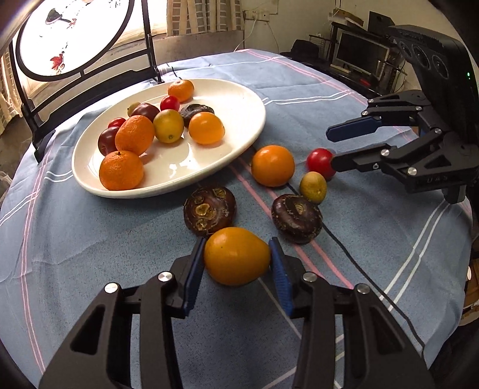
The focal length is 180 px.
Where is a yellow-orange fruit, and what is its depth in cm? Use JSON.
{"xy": [236, 259], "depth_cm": 9.6}
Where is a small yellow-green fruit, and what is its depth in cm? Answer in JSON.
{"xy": [313, 186], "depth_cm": 14.8}
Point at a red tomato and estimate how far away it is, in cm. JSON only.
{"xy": [319, 163], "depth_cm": 16.2}
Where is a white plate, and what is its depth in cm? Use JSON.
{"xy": [239, 99], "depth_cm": 24.1}
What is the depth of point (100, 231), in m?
0.134
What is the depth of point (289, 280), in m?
0.075
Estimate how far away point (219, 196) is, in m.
0.134
